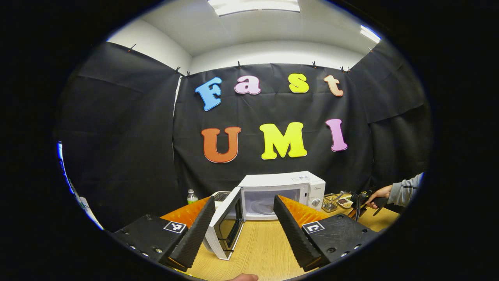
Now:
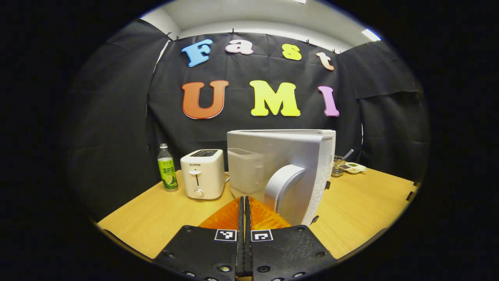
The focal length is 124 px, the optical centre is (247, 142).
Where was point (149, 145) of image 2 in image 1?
[178, 180]
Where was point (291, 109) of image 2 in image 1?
[298, 150]
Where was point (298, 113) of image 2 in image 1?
[304, 153]
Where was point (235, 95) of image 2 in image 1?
[247, 140]
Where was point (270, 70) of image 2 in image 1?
[278, 110]
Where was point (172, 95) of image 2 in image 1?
[193, 139]
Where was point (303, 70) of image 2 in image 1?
[311, 103]
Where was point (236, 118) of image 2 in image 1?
[249, 162]
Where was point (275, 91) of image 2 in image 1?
[283, 133]
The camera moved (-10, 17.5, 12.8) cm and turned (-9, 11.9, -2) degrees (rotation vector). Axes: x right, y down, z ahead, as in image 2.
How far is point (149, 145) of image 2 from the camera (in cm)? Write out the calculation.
Match in image 1: (178, 180)
Lens distortion: too large to triangulate
Depth by eye ≈ 61.9 cm
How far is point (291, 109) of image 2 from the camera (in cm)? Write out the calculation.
Match in image 1: (298, 150)
Lens distortion: too large to triangulate
Depth by eye ≈ 74.2 cm
